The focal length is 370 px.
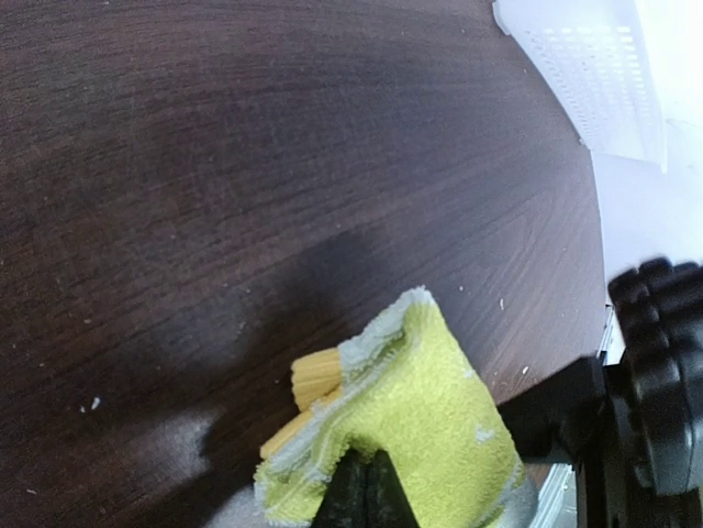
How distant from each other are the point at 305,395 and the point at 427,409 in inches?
1.30

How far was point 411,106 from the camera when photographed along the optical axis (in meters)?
0.142

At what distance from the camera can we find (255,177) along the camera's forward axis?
0.095 meters

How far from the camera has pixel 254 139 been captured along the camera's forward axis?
0.094 m

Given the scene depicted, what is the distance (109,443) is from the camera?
0.218ft

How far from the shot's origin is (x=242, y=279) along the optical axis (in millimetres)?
93

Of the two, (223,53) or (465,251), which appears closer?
(223,53)

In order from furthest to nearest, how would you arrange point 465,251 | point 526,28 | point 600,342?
point 600,342
point 526,28
point 465,251

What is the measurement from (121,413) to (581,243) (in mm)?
431

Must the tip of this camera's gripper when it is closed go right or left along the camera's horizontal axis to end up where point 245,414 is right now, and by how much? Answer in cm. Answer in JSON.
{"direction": "left", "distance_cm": 3.3}

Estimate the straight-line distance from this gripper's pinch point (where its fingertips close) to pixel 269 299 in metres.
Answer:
0.053

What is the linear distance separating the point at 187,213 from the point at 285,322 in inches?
1.59

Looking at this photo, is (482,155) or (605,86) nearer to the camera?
(482,155)

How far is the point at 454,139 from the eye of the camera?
0.165 m

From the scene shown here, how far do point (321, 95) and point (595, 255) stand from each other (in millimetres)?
470

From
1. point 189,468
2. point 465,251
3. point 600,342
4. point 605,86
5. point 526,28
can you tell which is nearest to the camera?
point 189,468

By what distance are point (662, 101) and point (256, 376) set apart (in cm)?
33.1

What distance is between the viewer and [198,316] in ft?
0.277

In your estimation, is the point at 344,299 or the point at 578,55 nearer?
the point at 344,299

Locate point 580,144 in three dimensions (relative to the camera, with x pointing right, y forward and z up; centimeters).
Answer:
(27.5, 38.6, 16.3)

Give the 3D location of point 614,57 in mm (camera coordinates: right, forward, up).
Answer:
(180, 188, 154)

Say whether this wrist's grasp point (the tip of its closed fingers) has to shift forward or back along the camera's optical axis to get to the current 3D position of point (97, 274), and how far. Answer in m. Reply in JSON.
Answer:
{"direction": "back", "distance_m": 0.026}

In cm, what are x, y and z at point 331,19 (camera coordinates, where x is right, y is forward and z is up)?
(-1.1, 11.1, 9.2)

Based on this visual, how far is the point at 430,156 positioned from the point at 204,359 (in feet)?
0.391

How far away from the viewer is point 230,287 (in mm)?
90

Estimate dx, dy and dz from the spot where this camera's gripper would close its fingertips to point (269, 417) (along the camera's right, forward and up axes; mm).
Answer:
(-27, 5, 12)

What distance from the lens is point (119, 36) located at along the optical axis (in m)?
0.064
